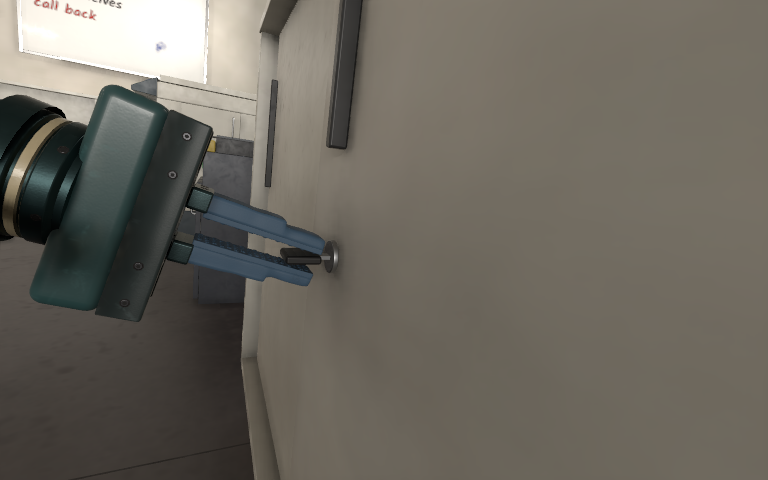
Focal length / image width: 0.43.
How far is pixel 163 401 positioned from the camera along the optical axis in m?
0.86

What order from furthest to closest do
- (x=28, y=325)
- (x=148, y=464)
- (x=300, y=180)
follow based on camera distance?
(x=28, y=325) → (x=148, y=464) → (x=300, y=180)

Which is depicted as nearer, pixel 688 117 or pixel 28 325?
pixel 688 117

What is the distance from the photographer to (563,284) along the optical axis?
86 mm

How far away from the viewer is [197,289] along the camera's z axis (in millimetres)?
1418

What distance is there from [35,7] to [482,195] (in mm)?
3847

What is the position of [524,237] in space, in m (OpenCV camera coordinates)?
(0.040, -0.001, 0.097)

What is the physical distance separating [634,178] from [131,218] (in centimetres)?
20.4

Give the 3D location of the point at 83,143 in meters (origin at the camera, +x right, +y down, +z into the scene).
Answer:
(-0.138, -0.044, 0.160)

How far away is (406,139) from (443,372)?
0.333 feet

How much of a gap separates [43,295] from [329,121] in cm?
17.5

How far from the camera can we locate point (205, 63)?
2986 mm

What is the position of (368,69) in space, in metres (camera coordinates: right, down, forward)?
(-0.009, -0.101, 0.205)

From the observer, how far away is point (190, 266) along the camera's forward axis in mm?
1886

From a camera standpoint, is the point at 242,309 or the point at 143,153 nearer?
the point at 143,153

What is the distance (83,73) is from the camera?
105.58 inches

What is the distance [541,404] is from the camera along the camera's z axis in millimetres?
90

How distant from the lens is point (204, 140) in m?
0.18

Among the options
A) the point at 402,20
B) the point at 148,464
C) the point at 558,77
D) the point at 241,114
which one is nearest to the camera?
the point at 558,77

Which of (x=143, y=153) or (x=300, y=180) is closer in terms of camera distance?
(x=143, y=153)

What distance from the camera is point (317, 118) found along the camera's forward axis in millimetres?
422

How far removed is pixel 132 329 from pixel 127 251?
1.27 m

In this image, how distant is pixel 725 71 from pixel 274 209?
0.70 meters
